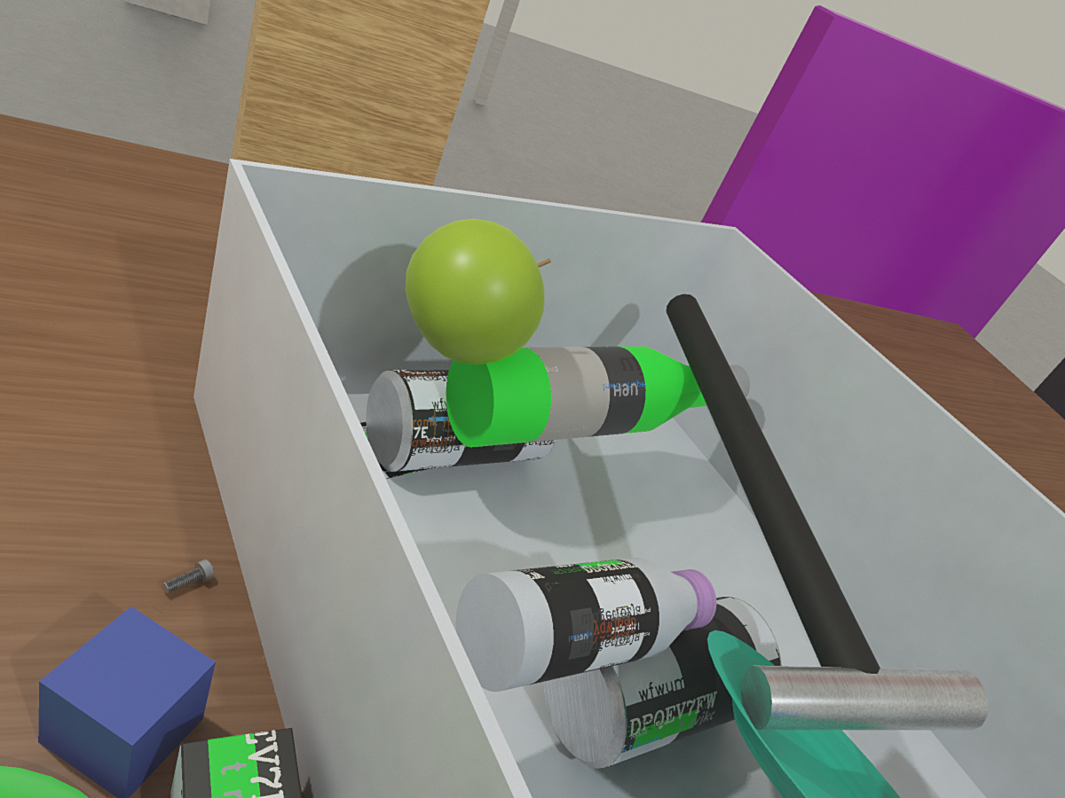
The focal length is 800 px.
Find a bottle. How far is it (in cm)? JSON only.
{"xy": [576, 618], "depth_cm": 33.5}
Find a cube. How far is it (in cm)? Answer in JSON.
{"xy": [123, 702], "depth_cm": 31.7}
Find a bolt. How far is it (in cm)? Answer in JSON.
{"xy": [199, 573], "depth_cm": 41.8}
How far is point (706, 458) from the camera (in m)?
0.69
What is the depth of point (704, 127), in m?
4.45
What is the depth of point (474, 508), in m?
0.54
